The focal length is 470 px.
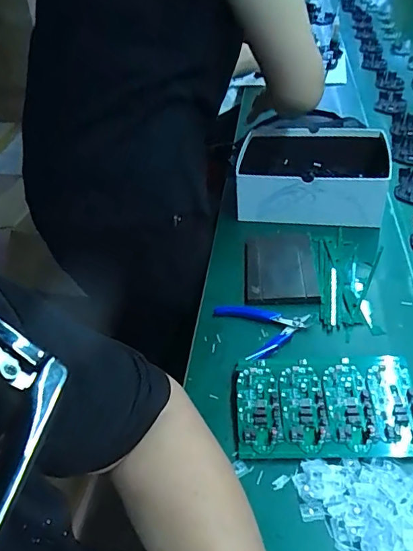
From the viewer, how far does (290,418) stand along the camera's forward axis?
0.491m

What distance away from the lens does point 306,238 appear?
74.1cm

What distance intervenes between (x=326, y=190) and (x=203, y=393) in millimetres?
374

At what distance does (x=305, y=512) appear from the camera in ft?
1.411

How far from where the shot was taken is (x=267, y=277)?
2.134 ft

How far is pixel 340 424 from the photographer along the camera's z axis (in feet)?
1.581

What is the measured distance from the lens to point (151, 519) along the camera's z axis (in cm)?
37.4

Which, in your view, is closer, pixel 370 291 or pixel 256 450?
pixel 256 450

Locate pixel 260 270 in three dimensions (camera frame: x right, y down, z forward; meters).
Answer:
(0.076, -0.007, 0.659)

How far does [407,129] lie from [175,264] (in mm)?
652

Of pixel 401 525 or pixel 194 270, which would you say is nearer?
pixel 401 525

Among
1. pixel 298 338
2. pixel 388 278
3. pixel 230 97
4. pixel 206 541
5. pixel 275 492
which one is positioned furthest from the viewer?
pixel 230 97

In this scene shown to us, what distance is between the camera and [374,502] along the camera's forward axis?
16.68 inches

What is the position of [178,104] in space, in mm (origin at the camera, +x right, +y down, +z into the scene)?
(-37, -222, 616)

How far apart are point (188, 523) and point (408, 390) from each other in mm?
280

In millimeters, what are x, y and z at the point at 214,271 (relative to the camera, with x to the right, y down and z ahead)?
(11, -6, 672)

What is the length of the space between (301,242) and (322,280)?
0.096 m

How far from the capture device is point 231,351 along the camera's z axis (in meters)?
0.580

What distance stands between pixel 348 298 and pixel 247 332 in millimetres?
152

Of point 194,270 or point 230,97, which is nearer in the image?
point 194,270

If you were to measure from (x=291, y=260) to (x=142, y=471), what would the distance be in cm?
39.6

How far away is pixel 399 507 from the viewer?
16.57 inches

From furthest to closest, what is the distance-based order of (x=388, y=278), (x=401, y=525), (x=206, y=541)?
(x=388, y=278)
(x=401, y=525)
(x=206, y=541)
